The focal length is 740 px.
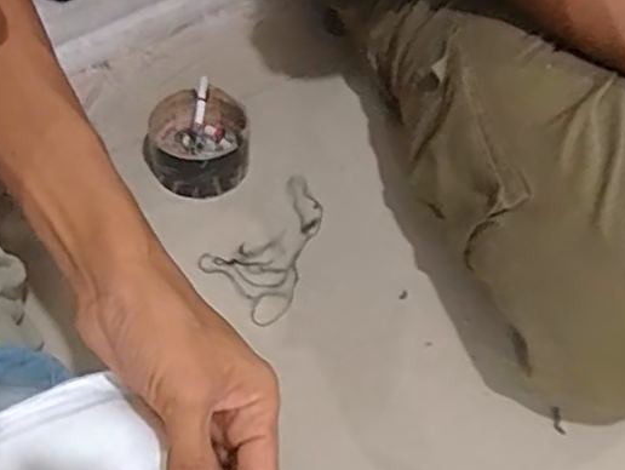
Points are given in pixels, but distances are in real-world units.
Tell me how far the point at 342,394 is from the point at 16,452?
0.229m

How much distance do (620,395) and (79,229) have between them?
314 millimetres

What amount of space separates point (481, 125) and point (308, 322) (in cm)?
18.0

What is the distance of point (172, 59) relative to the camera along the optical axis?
70.2 cm

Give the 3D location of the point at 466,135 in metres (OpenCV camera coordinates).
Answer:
(0.100, -0.066, 0.500)

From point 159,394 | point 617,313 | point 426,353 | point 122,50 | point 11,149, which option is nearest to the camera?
point 159,394

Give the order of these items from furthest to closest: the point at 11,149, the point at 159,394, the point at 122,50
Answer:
1. the point at 122,50
2. the point at 11,149
3. the point at 159,394

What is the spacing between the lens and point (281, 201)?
60.2cm

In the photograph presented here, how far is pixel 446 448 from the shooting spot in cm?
48.8

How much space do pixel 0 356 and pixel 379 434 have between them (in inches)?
9.63

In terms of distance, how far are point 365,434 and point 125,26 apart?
44.9 centimetres

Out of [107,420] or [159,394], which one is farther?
[107,420]

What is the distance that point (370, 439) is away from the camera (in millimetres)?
487

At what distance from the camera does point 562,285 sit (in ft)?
1.465

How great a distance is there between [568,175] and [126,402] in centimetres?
29.0

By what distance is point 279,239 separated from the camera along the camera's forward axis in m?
0.573

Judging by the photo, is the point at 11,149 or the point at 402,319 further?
the point at 402,319

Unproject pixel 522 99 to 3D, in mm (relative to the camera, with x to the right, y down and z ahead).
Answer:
(136, -89, 502)

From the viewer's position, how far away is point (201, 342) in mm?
320

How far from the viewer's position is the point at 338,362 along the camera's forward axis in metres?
0.518

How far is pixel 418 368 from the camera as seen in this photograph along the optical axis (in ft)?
1.709

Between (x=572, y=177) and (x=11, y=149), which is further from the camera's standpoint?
(x=572, y=177)

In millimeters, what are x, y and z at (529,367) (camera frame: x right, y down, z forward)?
(129, 80, 463)
